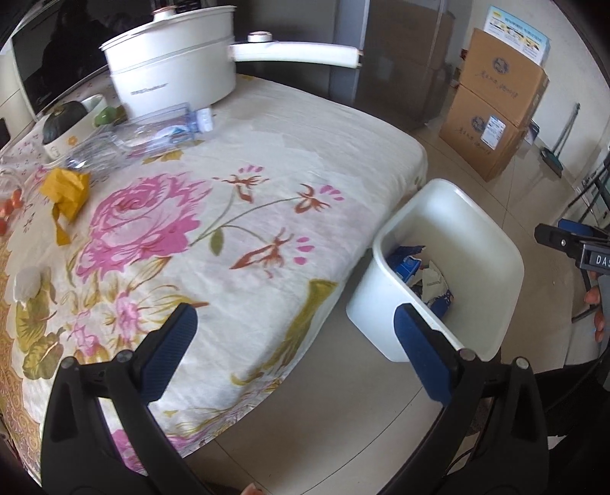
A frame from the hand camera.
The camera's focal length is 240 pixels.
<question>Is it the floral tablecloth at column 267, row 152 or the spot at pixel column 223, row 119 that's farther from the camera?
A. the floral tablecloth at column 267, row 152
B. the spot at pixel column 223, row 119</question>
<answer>B. the spot at pixel column 223, row 119</answer>
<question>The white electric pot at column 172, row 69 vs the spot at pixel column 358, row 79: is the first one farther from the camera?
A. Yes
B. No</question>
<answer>B. No</answer>
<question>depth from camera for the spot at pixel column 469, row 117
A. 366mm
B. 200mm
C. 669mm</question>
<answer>C. 669mm</answer>
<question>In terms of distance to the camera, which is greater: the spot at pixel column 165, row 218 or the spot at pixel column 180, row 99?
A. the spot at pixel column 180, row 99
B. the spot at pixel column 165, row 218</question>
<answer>A. the spot at pixel column 180, row 99</answer>
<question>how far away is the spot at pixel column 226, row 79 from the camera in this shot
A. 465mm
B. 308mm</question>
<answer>B. 308mm</answer>
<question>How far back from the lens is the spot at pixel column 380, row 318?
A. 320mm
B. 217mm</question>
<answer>A. 320mm</answer>
